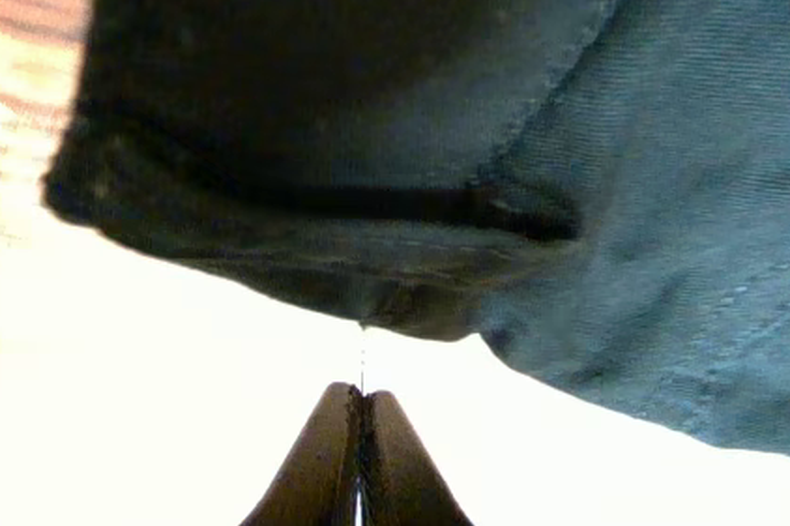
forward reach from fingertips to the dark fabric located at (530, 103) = 2.6 centimetres
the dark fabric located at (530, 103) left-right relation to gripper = right
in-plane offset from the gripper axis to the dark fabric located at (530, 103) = right by 2.8 centimetres, up by 4.2 centimetres
